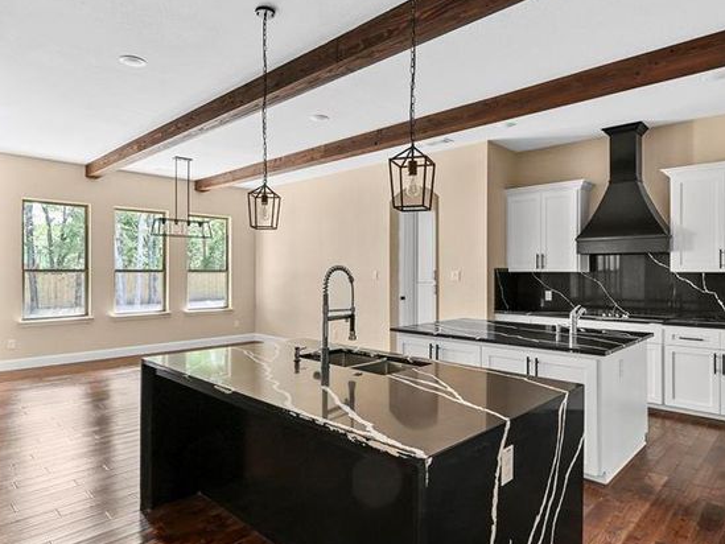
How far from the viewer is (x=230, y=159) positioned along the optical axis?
677cm

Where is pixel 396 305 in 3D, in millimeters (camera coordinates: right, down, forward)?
(481, 470, 7019)

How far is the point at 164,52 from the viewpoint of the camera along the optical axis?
343 centimetres

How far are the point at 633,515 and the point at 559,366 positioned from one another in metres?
0.88

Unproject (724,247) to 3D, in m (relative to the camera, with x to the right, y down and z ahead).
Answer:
(3.35, -0.23, 4.65)

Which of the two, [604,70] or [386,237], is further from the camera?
[386,237]

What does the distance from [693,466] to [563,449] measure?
2124 millimetres

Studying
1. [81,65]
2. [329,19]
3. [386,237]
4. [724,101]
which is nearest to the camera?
[329,19]

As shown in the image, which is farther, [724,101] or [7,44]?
[724,101]

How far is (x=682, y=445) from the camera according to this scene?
384 cm

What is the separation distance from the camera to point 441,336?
3.78 meters

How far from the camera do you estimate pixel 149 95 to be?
14.0 ft

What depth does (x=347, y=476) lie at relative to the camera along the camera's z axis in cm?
210

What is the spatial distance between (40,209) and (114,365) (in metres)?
2.32

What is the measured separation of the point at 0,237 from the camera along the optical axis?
6.47 metres

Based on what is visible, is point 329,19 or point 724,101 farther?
point 724,101

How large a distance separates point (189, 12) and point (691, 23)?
297 cm

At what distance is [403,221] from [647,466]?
4570 millimetres

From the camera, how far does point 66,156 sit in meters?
6.52

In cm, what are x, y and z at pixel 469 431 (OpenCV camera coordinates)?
(32, 48, 152)

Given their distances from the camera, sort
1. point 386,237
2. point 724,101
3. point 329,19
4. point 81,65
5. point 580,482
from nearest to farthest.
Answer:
point 580,482 → point 329,19 → point 81,65 → point 724,101 → point 386,237

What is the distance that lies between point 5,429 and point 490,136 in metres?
5.38

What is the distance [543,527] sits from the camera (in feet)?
6.29
